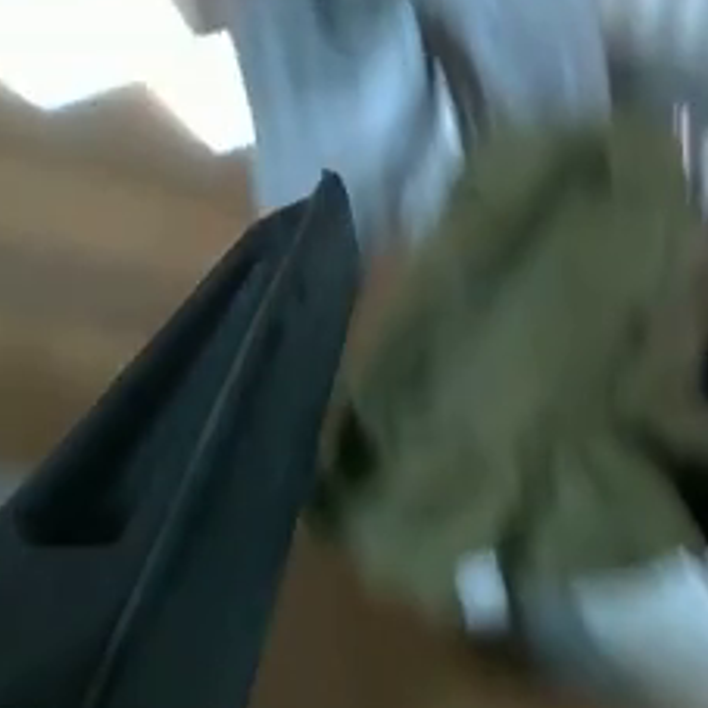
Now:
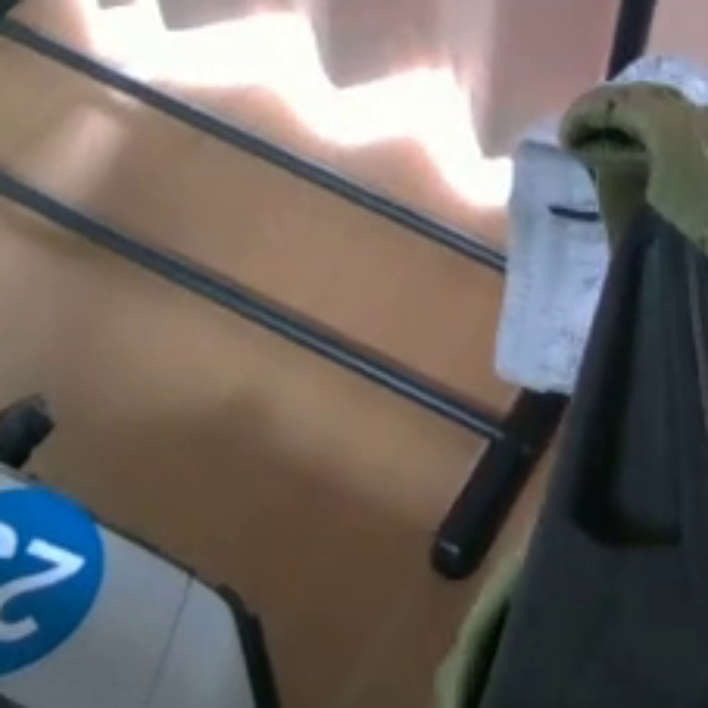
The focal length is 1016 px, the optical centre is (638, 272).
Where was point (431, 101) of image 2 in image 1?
[134, 19]
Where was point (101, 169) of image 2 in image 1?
out of view
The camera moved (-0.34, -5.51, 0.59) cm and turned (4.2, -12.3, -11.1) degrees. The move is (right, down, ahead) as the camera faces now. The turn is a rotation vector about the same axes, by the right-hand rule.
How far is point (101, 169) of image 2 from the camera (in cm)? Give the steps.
Same point in image 1: out of view, so can't triangulate
Depth by eye ≈ 92.6 cm
